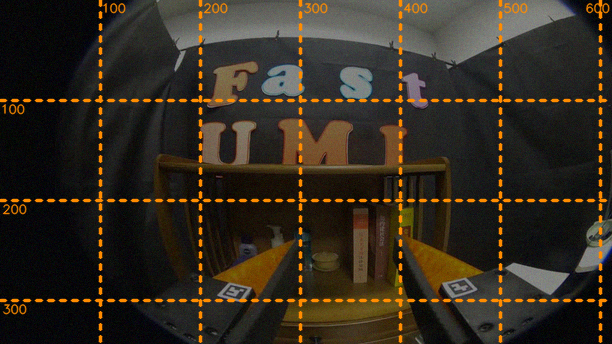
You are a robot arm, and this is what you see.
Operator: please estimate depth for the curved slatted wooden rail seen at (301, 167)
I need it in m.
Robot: 0.334
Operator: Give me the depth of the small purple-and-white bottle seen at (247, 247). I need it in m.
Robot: 0.632
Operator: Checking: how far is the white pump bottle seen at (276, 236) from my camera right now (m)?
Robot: 0.646
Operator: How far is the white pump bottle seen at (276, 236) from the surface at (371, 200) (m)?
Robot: 0.353
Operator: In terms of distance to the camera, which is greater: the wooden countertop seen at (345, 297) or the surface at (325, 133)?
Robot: surface at (325, 133)
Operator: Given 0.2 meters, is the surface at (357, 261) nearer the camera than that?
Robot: No
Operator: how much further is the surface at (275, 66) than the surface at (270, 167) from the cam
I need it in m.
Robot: 0.686
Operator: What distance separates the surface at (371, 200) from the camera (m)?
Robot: 0.642
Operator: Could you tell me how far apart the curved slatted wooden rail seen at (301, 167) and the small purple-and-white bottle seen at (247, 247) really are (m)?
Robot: 0.475
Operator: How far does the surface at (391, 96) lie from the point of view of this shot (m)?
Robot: 1.022
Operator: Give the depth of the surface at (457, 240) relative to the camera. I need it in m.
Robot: 0.932
